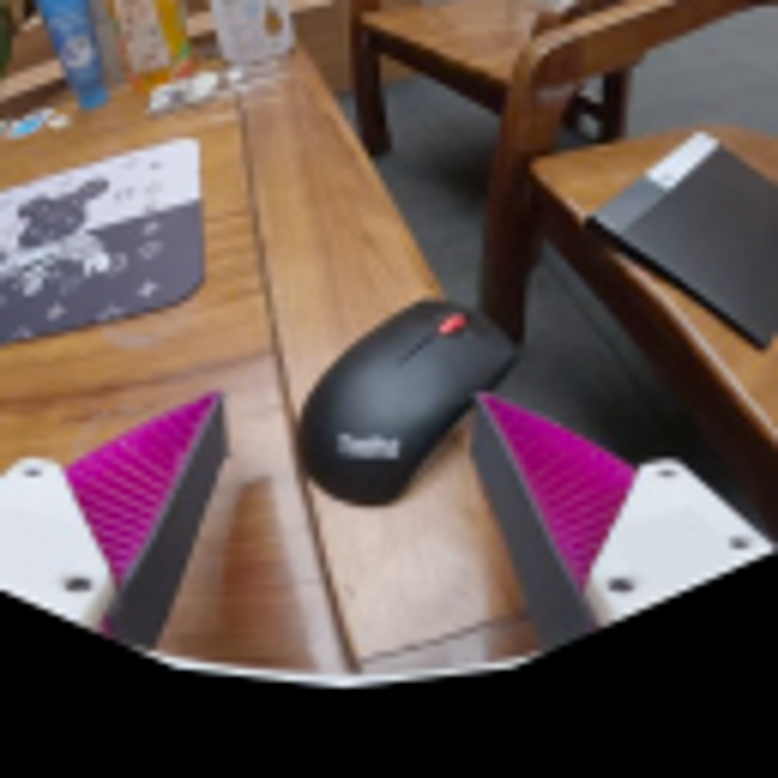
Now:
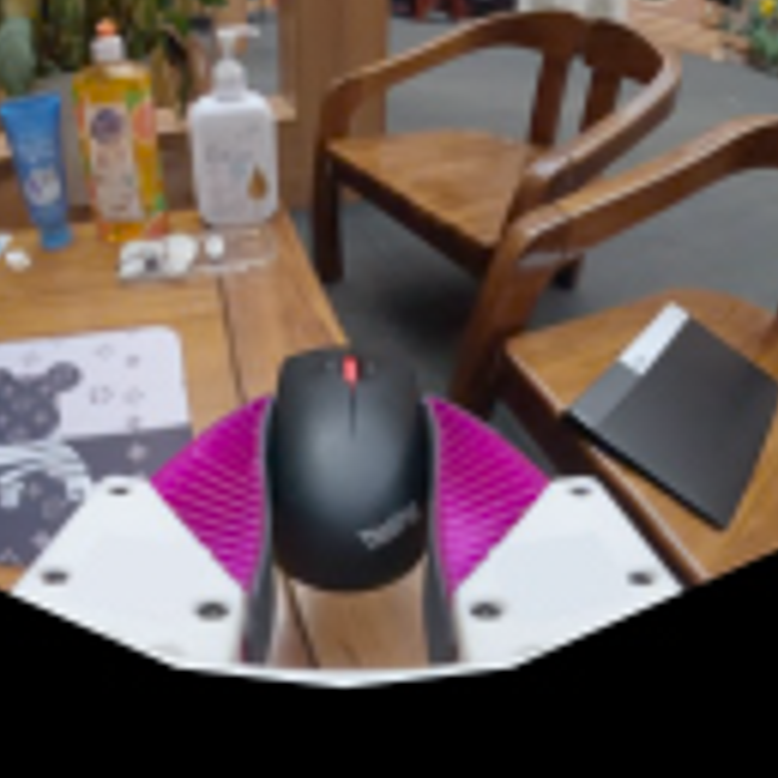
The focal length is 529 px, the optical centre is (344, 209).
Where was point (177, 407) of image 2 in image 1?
[191, 188]
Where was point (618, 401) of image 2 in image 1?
[644, 210]
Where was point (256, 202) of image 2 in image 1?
[272, 37]
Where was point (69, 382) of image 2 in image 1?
[98, 191]
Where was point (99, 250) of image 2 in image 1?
[133, 99]
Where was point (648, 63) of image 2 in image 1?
out of view
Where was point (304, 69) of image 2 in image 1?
out of view
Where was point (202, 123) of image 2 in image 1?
out of view
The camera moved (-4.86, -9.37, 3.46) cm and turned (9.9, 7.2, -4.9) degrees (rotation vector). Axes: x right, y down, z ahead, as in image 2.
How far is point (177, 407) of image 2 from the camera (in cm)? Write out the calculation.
Match in image 1: (191, 188)
Lens distortion: too large to triangulate
Estimated depth ~ 32.3 cm
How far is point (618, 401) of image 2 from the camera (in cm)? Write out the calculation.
Match in image 1: (644, 210)
Lens distortion: too large to triangulate
Estimated depth ~ 49.6 cm
